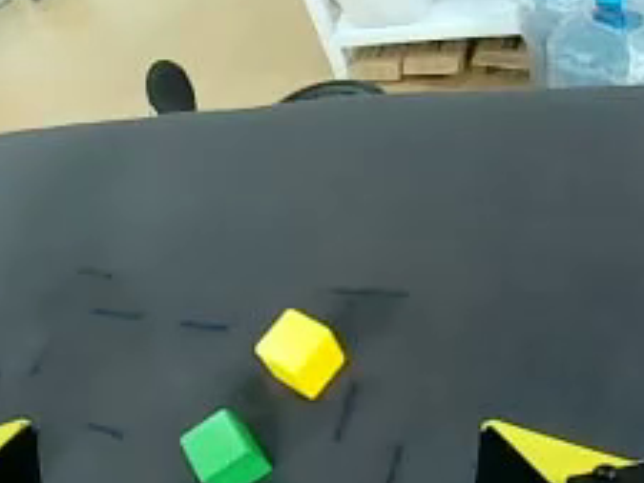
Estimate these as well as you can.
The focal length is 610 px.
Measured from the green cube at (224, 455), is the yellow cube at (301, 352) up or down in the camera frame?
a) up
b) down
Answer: a
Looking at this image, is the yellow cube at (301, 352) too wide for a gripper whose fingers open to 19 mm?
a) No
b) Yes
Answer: b
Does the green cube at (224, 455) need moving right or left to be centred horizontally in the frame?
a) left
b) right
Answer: b
